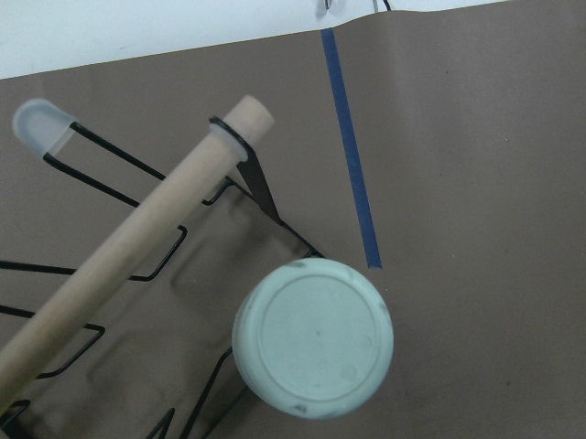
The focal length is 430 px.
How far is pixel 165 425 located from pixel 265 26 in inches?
16.02

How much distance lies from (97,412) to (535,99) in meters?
0.40

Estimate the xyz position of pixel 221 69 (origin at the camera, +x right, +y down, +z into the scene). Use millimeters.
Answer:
(-58, -124, 344)

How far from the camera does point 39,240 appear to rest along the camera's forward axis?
0.32 metres

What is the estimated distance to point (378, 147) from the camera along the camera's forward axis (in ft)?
1.09

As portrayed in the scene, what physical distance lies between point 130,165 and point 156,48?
20.6 centimetres

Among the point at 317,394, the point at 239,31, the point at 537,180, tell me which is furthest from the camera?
the point at 239,31

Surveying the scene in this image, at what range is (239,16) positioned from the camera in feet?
1.57

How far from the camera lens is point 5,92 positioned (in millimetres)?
341

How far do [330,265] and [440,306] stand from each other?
17.9cm

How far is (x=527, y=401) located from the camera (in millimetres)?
301

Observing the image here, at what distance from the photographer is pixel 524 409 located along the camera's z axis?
0.30 metres

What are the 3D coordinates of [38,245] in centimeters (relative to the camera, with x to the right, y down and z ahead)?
(-19.1, 1.8, 31.9)

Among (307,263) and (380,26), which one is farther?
(380,26)

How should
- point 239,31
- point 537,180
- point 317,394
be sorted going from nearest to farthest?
point 317,394
point 537,180
point 239,31

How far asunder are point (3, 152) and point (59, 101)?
2.28 inches

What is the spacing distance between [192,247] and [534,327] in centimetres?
25.7

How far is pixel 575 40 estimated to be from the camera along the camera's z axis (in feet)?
1.13

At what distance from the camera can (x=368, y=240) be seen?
320mm

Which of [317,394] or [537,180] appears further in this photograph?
[537,180]

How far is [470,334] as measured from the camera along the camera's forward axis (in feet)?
1.01

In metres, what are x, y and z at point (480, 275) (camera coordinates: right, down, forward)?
(0.138, 0.040, 0.315)

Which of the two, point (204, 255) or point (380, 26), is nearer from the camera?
point (204, 255)
